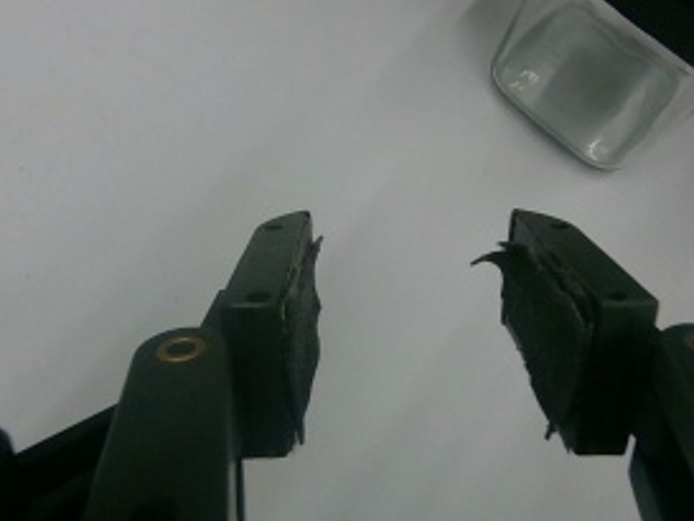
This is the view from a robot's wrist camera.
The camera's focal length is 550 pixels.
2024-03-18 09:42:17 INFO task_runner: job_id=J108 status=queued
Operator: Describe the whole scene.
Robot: Two dark gripper fingers with worn, ragged inner pads reach in from the bottom of the view over a plain white surface. A clear, glass-like container with rounded corners is partly visible at the top right, next to something black at the edge of the view.
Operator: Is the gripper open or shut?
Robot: The gripper is open, with a clear gap between its fingers.
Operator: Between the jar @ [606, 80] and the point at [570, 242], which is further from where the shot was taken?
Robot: The more distant is the jar @ [606, 80].
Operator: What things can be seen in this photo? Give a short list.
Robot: Two gripper fingers, a clear container, a white surface
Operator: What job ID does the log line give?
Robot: The job ID in the log line is J108.
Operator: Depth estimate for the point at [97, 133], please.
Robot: It's about 0.208 m away.
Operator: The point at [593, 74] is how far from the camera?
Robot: 0.195 m from the camera.
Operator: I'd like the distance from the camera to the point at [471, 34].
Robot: I'd say 0.241 m.
